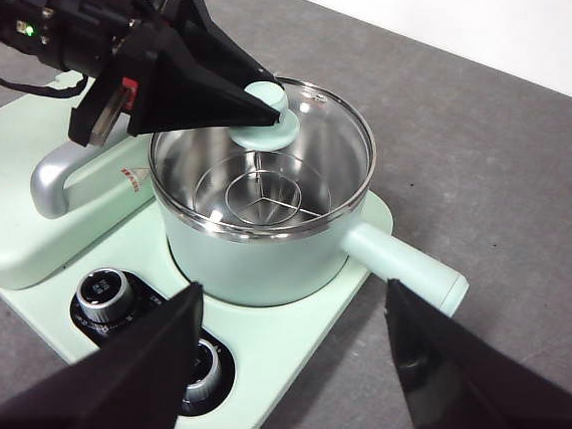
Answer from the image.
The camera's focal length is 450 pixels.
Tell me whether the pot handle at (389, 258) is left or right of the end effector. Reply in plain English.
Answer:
Looks like right.
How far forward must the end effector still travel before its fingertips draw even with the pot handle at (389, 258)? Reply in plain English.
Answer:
Approximately 151 mm.
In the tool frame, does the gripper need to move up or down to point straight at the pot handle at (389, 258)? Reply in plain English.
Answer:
You'd move down.
